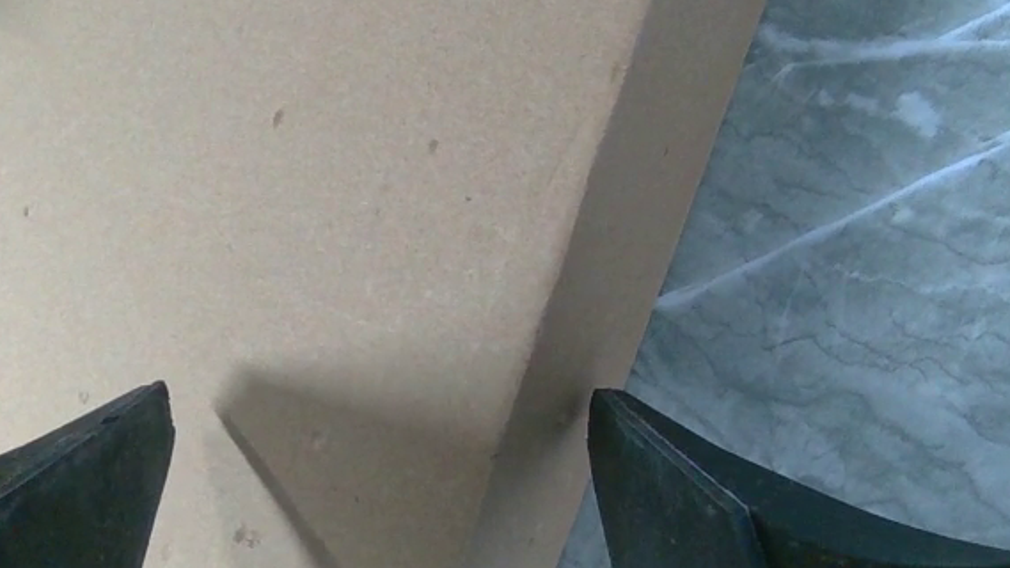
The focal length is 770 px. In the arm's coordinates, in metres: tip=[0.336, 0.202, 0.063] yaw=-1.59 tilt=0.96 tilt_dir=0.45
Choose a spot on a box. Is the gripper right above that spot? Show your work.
Box: at (320, 151)
Where the gripper would land: (380, 405)
Gap right in the image ≈ -0.003 m
Gap up in the image ≈ 0.047 m
Image right, in the arm's axes = (cos(yaw), sin(yaw)) = (cos(-1.59), sin(-1.59)) = (-0.019, -1.000)
Image up, in the arm's axes = (-sin(yaw), cos(yaw)) = (1.000, -0.019)
Move = gap right · image right + gap up · image up = -0.003 · (-0.019, -1.000) + 0.047 · (1.000, -0.019) = (0.047, 0.002) m
Target = tip + move = (0.336, 0.202) + (0.047, 0.002) = (0.383, 0.204) m
Length of the move = √(0.047² + 0.002²) = 0.047 m
Lined up (within 0.02 m)? 0.047 ≥ 0.02, so no
